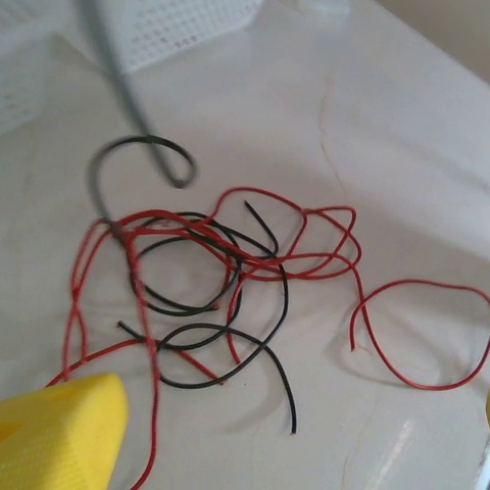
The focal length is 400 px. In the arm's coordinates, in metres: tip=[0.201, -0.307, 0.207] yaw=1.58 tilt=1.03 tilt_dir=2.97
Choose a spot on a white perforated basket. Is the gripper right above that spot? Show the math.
White perforated basket: pixel (148, 30)
Going straight down, the gripper lands at: (220, 455)
Error right in the picture: about -0.097 m
Error up in the picture: about 0.302 m
Picture right, in the arm's axes = (cos(yaw), sin(yaw)) = (cos(1.58), sin(1.58)) = (-0.009, 1.000)
Picture up, in the arm's axes = (-sin(yaw), cos(yaw)) = (-1.000, -0.009)
Move = error right * picture right + error up * picture up = -0.097 * (-0.009, 1.000) + 0.302 * (-1.000, -0.009) = (-0.301, -0.100) m
Target = tip + move = (0.201, -0.307) + (-0.301, -0.100) = (-0.100, -0.407) m
Distance to move = sqrt((-0.301)^2 + (-0.100)^2) = 0.317 m
Lined up (within 0.02 m)? 0.317 >= 0.02, so no
